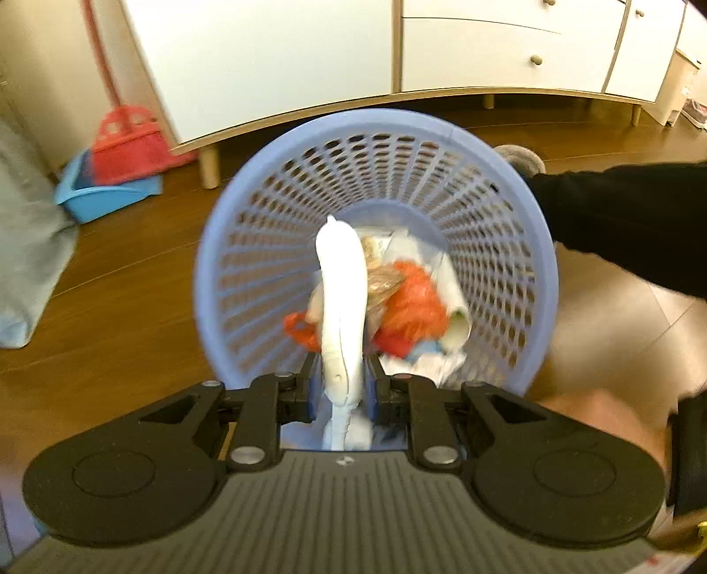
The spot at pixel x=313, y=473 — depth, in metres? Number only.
0.057
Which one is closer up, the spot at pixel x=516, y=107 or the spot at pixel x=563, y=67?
spot at pixel x=563, y=67
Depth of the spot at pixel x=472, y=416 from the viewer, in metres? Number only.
0.083
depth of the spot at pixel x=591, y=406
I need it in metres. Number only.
0.167
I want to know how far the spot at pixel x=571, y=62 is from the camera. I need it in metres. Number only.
0.494
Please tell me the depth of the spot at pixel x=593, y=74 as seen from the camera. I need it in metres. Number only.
0.529
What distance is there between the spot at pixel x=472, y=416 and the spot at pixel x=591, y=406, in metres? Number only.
0.159
